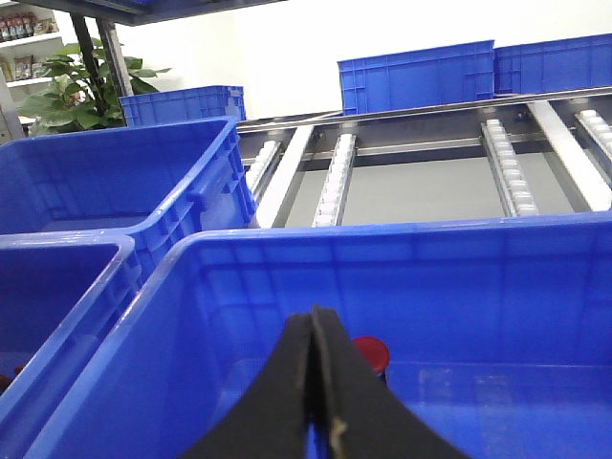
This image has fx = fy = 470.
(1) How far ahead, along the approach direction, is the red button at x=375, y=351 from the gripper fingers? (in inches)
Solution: Close to 8.6 in.
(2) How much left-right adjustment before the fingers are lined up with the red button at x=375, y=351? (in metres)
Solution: I'd say 0.055 m to the right.
